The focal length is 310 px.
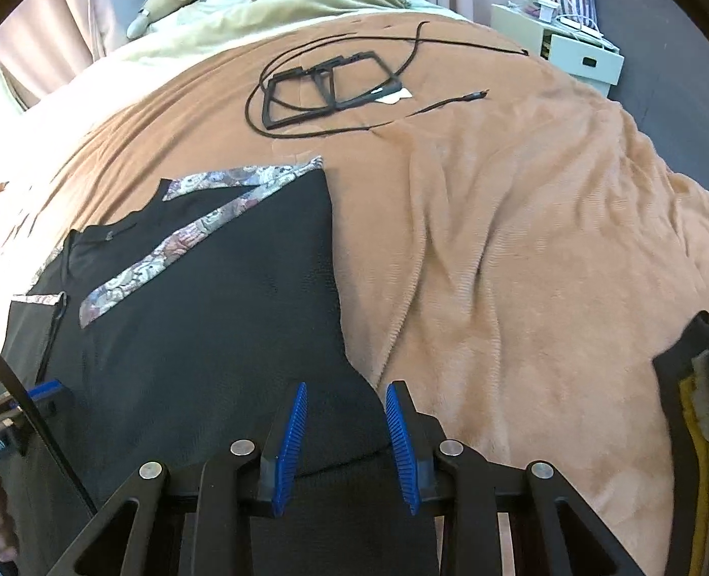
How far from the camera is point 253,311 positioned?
0.20 m

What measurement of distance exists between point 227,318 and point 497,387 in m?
0.18

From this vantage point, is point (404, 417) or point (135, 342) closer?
point (404, 417)

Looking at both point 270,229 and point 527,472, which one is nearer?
point 527,472

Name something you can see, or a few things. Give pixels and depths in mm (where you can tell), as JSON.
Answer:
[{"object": "shirt", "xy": [208, 323], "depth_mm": 201}, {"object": "pale quilt", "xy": [274, 8]}]

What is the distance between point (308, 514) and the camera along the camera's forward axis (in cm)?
14.2

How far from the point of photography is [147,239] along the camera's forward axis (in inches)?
10.30

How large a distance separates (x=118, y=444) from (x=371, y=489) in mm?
185

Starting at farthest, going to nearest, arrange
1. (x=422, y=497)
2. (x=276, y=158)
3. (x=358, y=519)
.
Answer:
(x=276, y=158)
(x=358, y=519)
(x=422, y=497)

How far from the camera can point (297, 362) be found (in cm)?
18.2

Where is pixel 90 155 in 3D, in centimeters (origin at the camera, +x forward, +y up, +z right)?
(41.3, 26.2, -48.9)

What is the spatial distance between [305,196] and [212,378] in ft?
0.49

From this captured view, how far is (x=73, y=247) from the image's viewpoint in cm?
30.0

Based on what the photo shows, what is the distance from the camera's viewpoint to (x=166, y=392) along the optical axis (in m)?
0.18

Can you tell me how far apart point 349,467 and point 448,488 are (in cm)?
10.4

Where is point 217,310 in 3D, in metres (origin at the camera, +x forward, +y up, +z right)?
(0.204, -0.014, -0.093)

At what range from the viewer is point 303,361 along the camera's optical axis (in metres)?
0.18

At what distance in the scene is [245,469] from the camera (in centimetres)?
6.9
